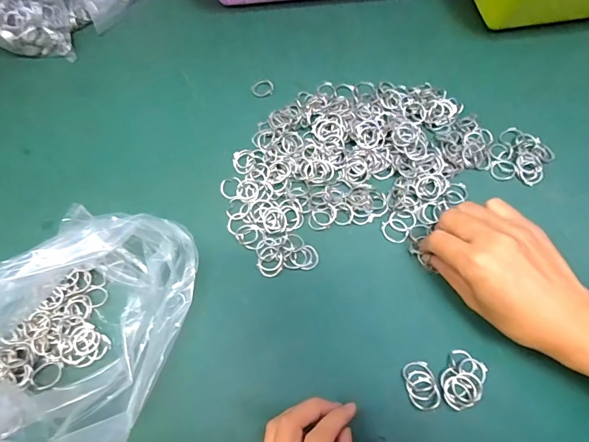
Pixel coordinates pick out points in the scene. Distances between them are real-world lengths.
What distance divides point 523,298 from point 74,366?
32.5 centimetres

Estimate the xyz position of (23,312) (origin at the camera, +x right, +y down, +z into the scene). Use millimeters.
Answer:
(-223, 75, 322)

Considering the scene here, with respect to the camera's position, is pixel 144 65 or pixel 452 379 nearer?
pixel 452 379

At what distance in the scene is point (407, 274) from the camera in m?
0.344

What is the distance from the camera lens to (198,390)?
0.977ft

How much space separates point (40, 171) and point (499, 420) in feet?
1.457

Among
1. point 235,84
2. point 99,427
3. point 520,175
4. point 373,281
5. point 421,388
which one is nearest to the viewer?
point 99,427

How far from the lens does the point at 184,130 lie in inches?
16.03

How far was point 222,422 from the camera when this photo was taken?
292mm

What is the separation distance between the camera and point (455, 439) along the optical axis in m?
0.292

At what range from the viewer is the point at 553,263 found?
0.278 metres

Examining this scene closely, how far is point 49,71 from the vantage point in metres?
0.438

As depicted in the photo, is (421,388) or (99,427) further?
(421,388)

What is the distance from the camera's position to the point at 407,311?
33.2 cm

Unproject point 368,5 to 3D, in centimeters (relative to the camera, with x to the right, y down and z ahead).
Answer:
(8.6, -25.1, 47.8)

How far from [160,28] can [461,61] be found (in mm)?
337

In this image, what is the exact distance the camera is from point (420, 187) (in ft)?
1.227

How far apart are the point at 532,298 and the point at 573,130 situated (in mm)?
222

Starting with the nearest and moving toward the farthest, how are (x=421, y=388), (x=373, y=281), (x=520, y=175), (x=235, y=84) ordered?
(x=421, y=388)
(x=373, y=281)
(x=520, y=175)
(x=235, y=84)

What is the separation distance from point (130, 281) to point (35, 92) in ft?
0.836

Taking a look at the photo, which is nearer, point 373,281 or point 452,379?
point 452,379

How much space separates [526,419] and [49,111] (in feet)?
1.662

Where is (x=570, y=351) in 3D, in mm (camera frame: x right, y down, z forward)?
(172, 82, 264)
